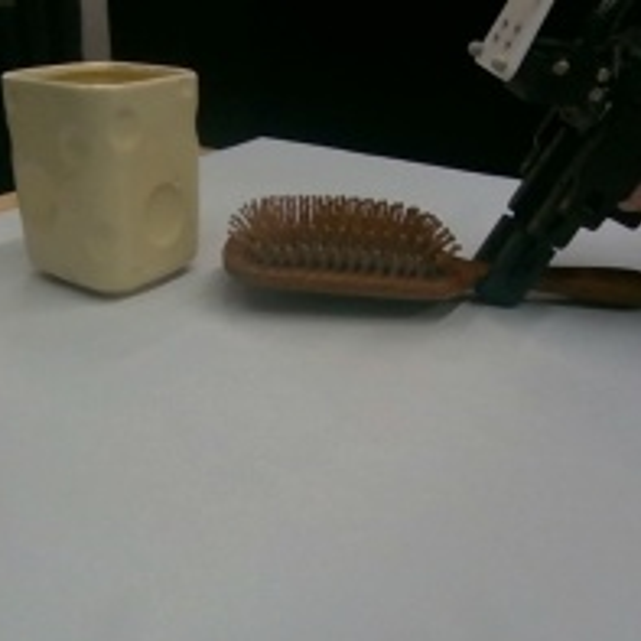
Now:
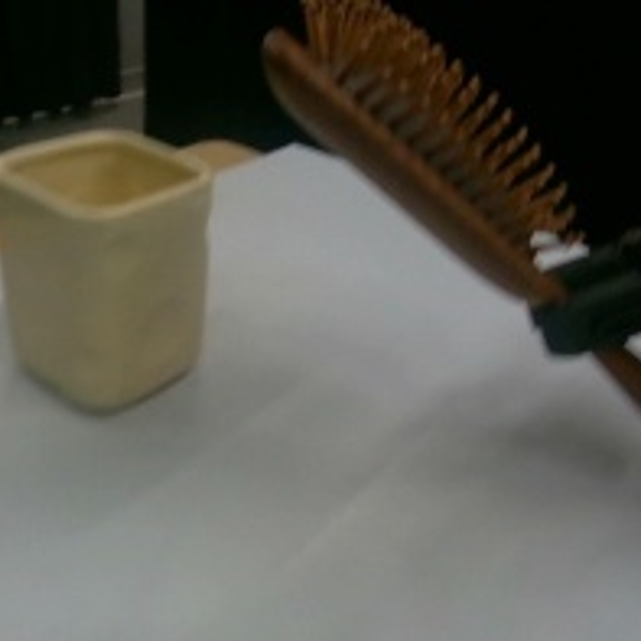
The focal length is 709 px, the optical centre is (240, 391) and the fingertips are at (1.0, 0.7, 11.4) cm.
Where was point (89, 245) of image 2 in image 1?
[97, 116]
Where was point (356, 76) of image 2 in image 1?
out of view
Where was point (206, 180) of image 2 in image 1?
[189, 77]
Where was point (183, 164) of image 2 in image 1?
[167, 70]
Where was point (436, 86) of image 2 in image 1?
out of view
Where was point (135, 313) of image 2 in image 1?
[138, 190]
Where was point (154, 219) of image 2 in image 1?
[150, 98]
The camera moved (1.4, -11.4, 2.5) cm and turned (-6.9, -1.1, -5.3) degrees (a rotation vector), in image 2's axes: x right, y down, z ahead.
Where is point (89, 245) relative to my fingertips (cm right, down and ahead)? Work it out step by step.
In image 1: (97, 116)
Lens distortion: small
Corrected for the turn = (97, 116) rotated by (6.9, 1.1, 5.3) degrees = (135, 1)
Shift in y = 1 − 245 = -244 px
Pixels from centre = 1 − 391 = -390 px
Depth = (focal length × move down − pixels from centre × move ahead) / shift = (709 × (-11.4) − (-390) × 2.5) / (-244) = (-8082.6 − (-975)) / (-244) = -7107.6 / (-244) = 29.1 cm
Right of the camera = (x − centre x) × depth / focal length = (89 − 240) × 29.1 / 709 = -6.2 cm
Down from the camera = (y − centre y) × depth / focal length = (245 − 391) × 29.1 / 709 = -6.0 cm
From the fingertips = (right, down, depth) − fingertips = (-6.2, -6.0, 29.1) − (1.0, 0.7, 11.4) = (-7.2, -6.7, 17.7) cm
Is that point where the fingertips would close? no
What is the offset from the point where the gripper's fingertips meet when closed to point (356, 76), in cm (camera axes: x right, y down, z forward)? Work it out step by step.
In image 1: out of view, so can't triangulate
Depth ≈ 22.5 cm
Right of the camera = (x − centre x) × depth / focal length = (356 − 240) × 22.5 / 709 = 3.7 cm
Down from the camera = (y − centre y) × depth / focal length = (76 − 391) × 22.5 / 709 = -10.0 cm
From the fingertips = (right, down, depth) − fingertips = (3.7, -10.0, 22.5) − (1.0, 0.7, 11.4) = (2.7, -10.7, 11.1) cm
Is that point where the fingertips would close? no
